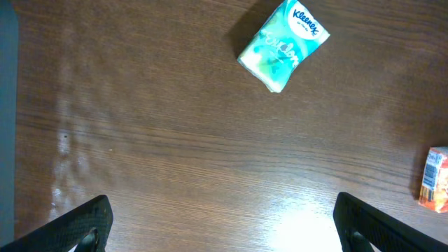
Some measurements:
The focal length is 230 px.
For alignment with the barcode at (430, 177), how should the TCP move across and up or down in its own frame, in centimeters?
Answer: Right 24.8 centimeters / down 10.2 centimeters.
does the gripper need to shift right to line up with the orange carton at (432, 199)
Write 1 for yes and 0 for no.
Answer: 1
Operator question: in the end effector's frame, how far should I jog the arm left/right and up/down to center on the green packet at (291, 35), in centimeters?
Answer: Right 6.2 centimeters / up 5.6 centimeters.
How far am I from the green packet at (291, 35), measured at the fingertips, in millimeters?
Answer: Around 175 millimeters.
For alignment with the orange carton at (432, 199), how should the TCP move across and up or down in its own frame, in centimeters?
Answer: Right 24.9 centimeters / down 12.4 centimeters.
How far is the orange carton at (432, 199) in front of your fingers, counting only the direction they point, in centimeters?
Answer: Around 13.2 centimeters.
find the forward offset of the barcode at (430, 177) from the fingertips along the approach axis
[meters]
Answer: Around 0.146 meters.
